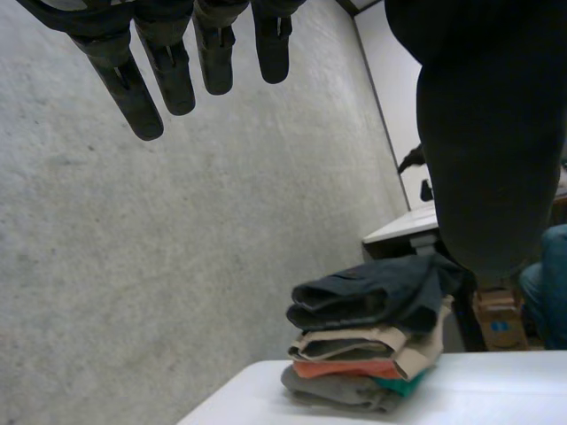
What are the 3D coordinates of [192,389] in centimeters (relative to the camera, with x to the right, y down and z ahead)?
(-20.3, 38.5, 76.5)

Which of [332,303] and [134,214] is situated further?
[134,214]

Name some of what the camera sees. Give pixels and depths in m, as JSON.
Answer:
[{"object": "dark garment", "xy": [371, 297], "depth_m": 0.528}]

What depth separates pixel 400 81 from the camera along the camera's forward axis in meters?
2.500

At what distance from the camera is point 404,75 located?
248.4 centimetres

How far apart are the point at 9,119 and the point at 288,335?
882 millimetres

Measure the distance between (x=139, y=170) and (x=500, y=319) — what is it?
1.683m

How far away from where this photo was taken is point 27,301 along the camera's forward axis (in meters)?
0.556

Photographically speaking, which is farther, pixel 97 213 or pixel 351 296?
pixel 97 213

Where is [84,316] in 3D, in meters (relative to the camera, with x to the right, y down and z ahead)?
(-0.359, 0.182, 0.621)

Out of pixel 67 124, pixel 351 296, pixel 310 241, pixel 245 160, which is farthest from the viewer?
pixel 310 241

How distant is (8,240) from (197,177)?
1.495ft

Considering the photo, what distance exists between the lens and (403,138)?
8.292ft

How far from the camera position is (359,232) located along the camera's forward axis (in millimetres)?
1768

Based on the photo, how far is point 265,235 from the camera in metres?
1.120

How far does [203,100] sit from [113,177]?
411 mm

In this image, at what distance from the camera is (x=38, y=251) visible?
58.6 cm

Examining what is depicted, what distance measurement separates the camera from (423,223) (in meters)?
1.673
